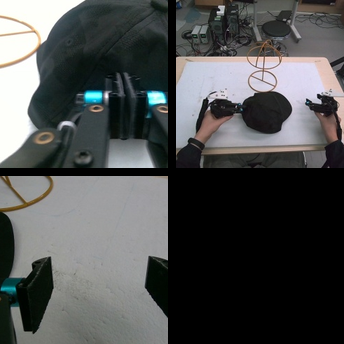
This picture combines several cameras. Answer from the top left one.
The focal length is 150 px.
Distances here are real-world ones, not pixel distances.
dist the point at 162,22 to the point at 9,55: 8.9 inches
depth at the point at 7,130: 6.5 inches
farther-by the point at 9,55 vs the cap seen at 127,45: 5.8 inches
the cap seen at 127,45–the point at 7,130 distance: 5.6 inches
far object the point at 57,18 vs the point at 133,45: The point at 57,18
